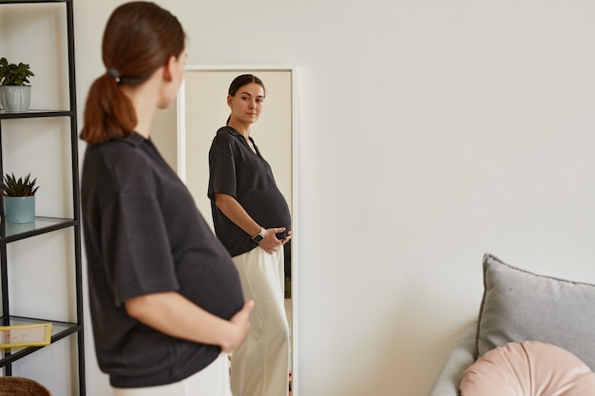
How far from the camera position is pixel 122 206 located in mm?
1298

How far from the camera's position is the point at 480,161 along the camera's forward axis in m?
2.40

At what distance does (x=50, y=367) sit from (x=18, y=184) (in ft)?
2.58

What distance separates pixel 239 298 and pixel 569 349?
1031mm

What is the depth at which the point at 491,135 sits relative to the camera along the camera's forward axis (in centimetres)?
238

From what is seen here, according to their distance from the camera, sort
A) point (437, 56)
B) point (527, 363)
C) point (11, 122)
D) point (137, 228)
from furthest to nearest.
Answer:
point (11, 122), point (437, 56), point (527, 363), point (137, 228)

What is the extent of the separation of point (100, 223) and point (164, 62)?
0.33 m

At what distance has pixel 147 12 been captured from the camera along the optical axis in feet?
4.49

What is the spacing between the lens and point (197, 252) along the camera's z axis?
1436 millimetres

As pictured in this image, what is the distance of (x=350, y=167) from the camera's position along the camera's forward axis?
2533mm

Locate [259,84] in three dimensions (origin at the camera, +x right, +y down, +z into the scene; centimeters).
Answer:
(-13, -40, 256)

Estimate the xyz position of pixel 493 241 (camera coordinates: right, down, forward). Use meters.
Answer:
(0.65, 0.14, 2.41)

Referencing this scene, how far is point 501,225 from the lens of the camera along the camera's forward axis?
7.87 feet

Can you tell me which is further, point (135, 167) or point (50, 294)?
point (50, 294)

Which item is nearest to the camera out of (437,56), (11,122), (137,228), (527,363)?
(137,228)

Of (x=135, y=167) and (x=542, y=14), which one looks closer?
(x=135, y=167)

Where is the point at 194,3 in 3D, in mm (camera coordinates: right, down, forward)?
(-371, -700, 2623)

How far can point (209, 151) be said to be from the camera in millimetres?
2641

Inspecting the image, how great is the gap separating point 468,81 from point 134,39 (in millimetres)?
1342

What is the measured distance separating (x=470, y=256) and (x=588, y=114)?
59 cm

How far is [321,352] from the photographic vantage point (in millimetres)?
2648

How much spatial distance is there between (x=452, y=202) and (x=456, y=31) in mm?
560

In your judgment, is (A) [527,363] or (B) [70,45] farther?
(B) [70,45]
